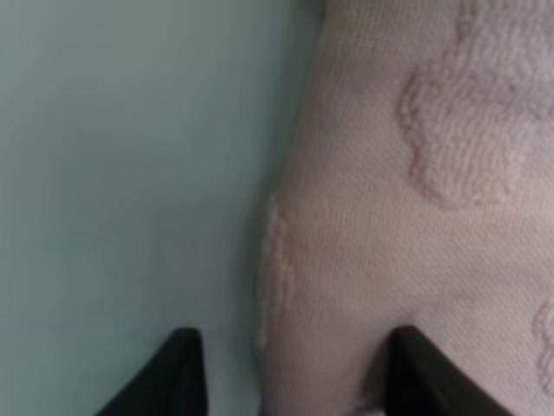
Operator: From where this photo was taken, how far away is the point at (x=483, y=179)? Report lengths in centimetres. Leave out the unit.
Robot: 11
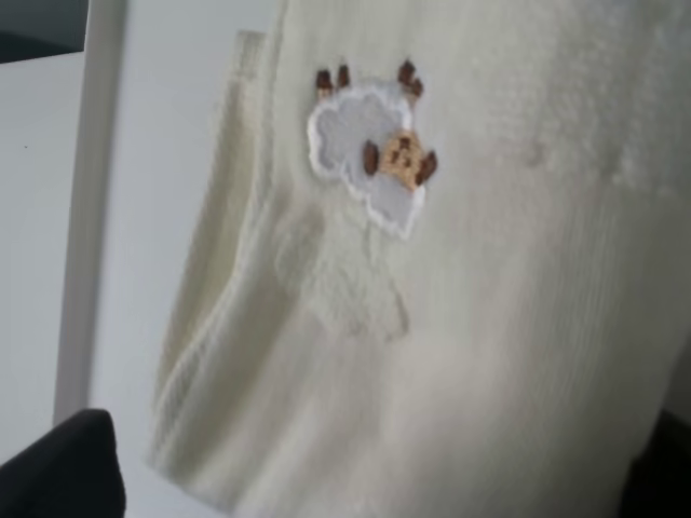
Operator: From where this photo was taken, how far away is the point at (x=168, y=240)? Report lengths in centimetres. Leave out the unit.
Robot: 25
